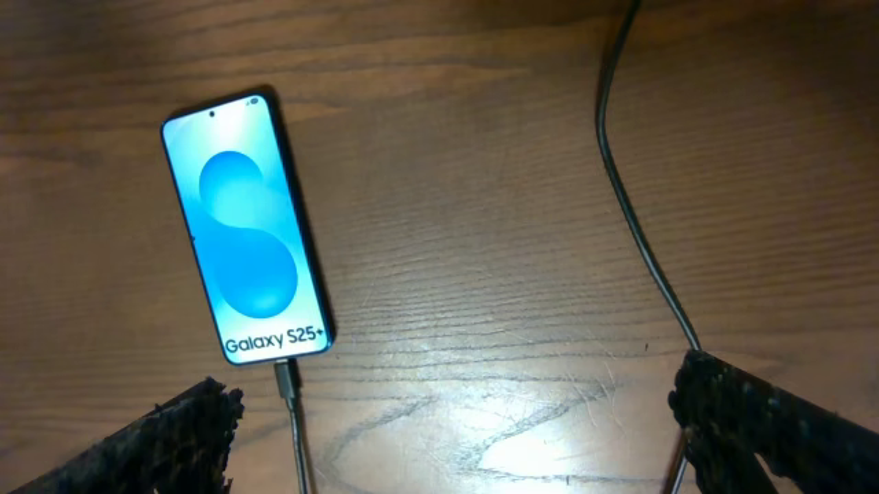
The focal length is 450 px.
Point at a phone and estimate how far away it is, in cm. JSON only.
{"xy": [224, 136], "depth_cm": 26.0}
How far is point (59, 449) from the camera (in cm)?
32.2
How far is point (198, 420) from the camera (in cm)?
8.3
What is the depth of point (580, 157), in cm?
24.2
